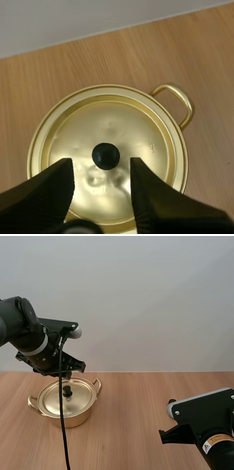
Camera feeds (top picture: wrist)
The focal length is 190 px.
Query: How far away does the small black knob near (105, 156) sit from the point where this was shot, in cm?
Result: 19.0
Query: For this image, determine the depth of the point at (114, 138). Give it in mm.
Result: 213
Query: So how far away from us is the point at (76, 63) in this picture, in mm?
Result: 312
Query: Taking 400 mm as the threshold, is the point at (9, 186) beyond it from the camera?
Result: No
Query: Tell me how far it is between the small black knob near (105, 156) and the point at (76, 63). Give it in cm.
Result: 18.5
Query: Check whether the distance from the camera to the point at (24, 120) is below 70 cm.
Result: Yes
